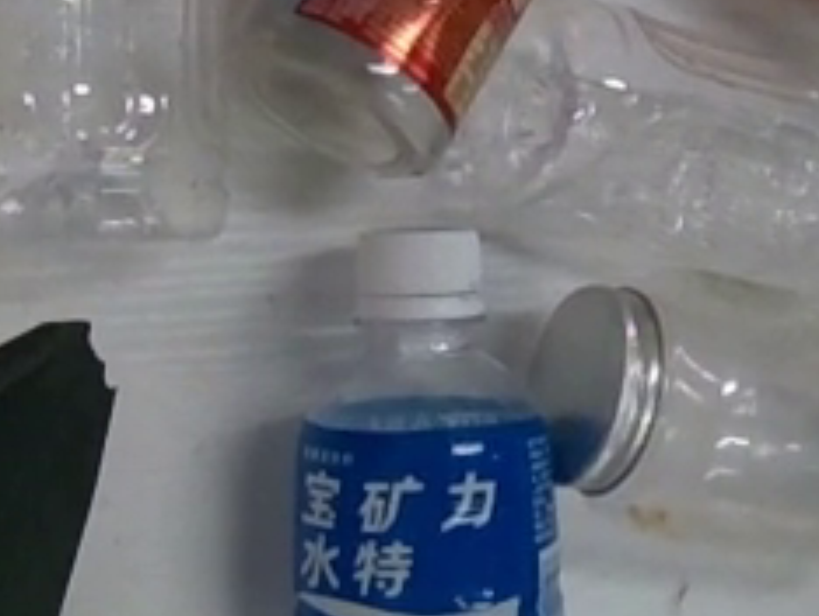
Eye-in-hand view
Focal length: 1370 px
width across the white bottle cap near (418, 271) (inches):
1.1
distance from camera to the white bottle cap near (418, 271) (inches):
12.9
